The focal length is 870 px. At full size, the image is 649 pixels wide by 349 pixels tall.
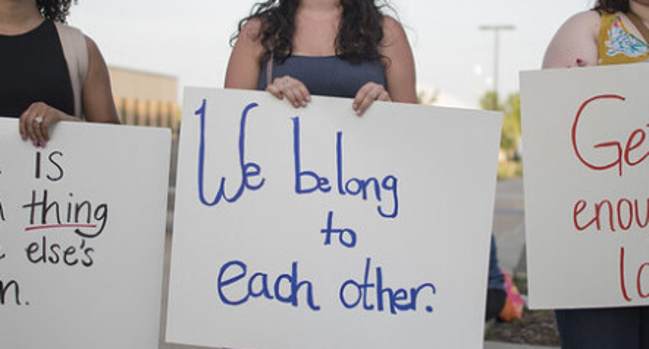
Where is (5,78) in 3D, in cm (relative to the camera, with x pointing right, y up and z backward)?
(-83, 25, -230)

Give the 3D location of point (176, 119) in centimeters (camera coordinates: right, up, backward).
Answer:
(-362, 135, -2155)

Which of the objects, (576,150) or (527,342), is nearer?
(576,150)

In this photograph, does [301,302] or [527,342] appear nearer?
[301,302]

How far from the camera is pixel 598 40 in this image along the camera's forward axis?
2.34 m

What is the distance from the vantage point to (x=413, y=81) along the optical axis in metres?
2.38

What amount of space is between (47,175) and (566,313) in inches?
54.7

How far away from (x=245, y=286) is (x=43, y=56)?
83 centimetres

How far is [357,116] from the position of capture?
7.13 feet

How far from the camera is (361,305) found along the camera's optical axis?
85.4 inches

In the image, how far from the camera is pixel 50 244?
223cm

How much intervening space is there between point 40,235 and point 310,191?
2.29 feet

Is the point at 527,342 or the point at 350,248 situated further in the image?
the point at 527,342

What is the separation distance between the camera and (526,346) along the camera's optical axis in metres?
4.07

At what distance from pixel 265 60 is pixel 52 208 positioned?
672mm

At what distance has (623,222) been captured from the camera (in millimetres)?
2237

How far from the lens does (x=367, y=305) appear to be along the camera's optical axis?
2172 millimetres

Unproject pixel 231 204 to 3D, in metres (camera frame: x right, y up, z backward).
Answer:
(-0.23, -0.07, -2.17)

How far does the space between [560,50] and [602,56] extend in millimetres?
114

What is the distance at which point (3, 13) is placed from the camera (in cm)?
238

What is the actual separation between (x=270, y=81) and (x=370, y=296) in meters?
0.63
